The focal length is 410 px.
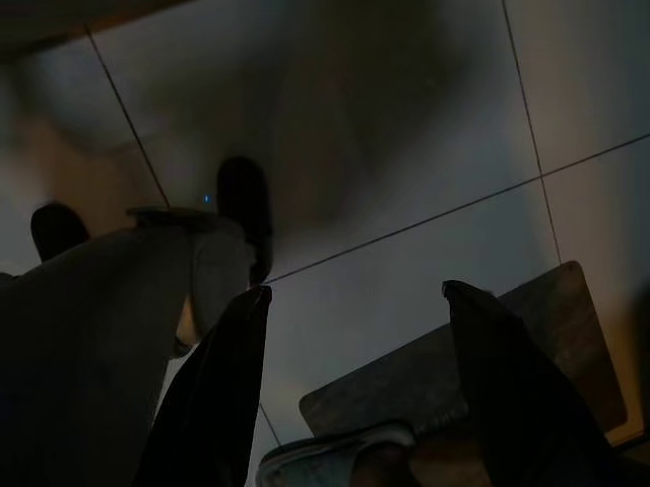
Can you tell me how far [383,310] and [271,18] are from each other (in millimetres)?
468

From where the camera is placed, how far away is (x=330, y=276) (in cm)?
65.1

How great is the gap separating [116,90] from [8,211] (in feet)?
0.745

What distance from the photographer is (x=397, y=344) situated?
688mm

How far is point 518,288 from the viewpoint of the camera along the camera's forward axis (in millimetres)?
709

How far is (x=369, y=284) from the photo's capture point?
26.07 inches

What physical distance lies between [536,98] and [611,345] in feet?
1.595

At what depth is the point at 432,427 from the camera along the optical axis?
725mm

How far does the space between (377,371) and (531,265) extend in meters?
0.323

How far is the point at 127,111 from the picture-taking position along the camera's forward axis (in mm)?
557

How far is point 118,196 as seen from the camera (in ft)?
1.896

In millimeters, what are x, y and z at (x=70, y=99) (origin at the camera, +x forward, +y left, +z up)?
(546, 341, 182)

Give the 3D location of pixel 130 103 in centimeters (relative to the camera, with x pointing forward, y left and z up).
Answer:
(55.6, 26.5, 18.0)

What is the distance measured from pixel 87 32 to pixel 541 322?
838 mm

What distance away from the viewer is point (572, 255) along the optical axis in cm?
71.5

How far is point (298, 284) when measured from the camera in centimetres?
64.6

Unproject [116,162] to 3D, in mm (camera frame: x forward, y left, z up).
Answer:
(569, 291, 102)

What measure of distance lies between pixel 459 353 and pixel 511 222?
25.26 inches
